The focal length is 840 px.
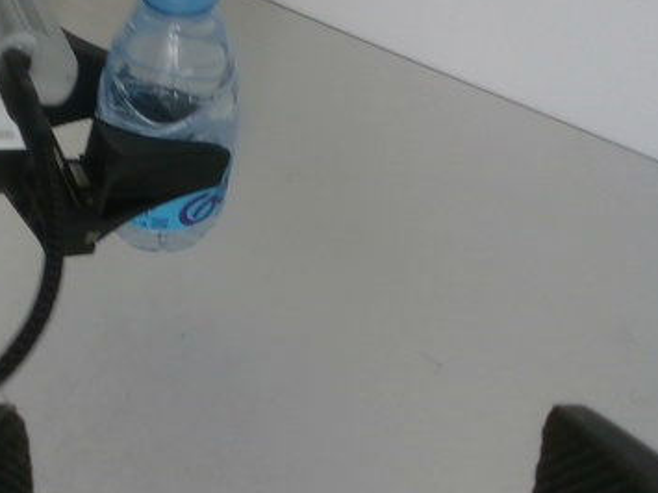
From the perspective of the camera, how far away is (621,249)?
20.88 inches

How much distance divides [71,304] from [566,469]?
1.420 ft

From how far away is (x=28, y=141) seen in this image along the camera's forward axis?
0.279 meters

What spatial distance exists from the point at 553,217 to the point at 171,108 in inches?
11.83

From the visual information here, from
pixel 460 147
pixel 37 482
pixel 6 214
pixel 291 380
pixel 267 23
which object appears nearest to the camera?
pixel 37 482

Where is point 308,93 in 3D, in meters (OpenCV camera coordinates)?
(-0.015, -0.112, 0.615)

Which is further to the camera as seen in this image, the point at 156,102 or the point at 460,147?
the point at 460,147

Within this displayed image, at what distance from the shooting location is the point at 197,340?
19.18 inches

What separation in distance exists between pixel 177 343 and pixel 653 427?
26.0 centimetres

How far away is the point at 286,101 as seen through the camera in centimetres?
60.9

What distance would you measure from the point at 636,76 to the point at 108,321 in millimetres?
362

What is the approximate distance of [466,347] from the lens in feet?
1.600

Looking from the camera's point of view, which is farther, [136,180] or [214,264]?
[214,264]

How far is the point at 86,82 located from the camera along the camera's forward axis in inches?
14.09

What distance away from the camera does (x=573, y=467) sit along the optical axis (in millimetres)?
109

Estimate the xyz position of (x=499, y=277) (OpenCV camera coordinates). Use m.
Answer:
(0.101, 0.018, 0.517)

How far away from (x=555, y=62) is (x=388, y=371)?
246 millimetres

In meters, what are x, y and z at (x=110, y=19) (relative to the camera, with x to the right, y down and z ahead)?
(-0.177, -0.185, 0.668)

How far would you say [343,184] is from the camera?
0.561m

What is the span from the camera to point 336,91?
616 mm

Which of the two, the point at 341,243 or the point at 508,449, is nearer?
the point at 508,449

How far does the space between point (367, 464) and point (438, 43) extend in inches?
12.58

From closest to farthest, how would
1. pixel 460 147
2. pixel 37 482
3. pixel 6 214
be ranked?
pixel 37 482 → pixel 6 214 → pixel 460 147
